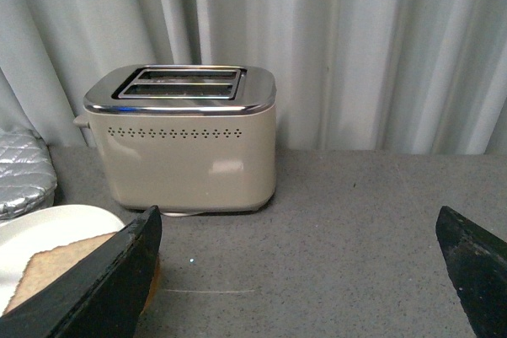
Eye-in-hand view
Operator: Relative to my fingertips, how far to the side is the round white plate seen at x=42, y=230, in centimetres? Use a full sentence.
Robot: The left-right offset of the round white plate seen at x=42, y=230 with respect to the end effector is 29 centimetres to the left.
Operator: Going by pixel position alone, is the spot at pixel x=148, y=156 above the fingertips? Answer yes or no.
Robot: Yes.
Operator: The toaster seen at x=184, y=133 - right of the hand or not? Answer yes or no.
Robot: No.
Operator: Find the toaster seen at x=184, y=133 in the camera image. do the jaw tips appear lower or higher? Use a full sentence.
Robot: In the camera image, the jaw tips appear lower than the toaster seen at x=184, y=133.
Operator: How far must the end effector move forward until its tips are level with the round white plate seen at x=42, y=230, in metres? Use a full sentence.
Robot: Looking down the gripper's axis, the fingertips are behind the round white plate seen at x=42, y=230 by 0.23 metres.
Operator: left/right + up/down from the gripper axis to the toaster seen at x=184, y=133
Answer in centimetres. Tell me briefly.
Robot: Go 11 centimetres to the left and 13 centimetres down.
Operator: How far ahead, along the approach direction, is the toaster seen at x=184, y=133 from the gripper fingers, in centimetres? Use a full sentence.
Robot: The fingertips would come level with the toaster seen at x=184, y=133 after a forward move of 29 centimetres.
